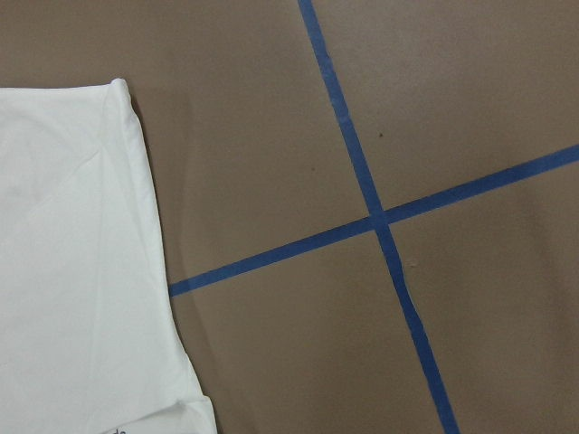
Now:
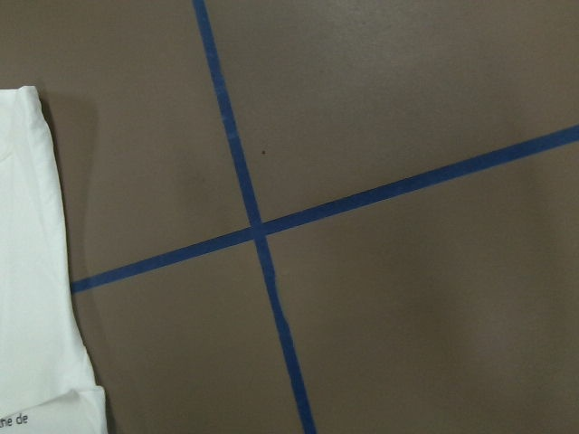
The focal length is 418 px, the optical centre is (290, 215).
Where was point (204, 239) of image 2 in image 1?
[318, 231]
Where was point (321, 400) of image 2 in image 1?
[464, 403]
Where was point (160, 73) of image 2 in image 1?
[259, 59]
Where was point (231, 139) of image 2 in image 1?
[342, 123]
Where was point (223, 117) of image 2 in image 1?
[333, 101]
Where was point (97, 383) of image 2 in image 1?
[203, 393]
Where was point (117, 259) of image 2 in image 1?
[219, 258]
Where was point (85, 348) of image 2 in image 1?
[187, 355]
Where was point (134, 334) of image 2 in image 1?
[242, 337]
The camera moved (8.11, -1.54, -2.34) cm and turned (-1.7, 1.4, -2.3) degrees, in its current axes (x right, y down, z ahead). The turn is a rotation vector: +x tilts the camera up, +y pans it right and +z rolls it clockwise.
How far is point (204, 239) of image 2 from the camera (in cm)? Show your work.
Same point in image 1: (318, 231)
Lens distortion: small
With the camera's turn undone = (318, 231) rotated by (1.7, -1.4, 2.3) degrees = (307, 219)
Disparity in x = 307 - 204 = 103 px
Pixels from centre = 307 - 290 = 17 px
Depth = (focal length * move right - pixels from centre * move ahead) / disparity = (418 * 8.11 - 17 * (-2.34)) / 103 = (3389.98 - (-39.78)) / 103 = 3429.76 / 103 = 33.3 cm
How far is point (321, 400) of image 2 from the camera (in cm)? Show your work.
Same point in image 1: (464, 403)
Lens distortion: small
With the camera's turn undone = (464, 403) rotated by (1.7, -1.4, 2.3) degrees = (443, 393)
Disparity in x = 443 - 321 = 122 px
Pixels from centre = 443 - 290 = 153 px
Depth = (focal length * move right - pixels from centre * move ahead) / disparity = (418 * 8.11 - 153 * (-2.34)) / 122 = (3389.98 - (-358.02)) / 122 = 3748 / 122 = 30.7 cm
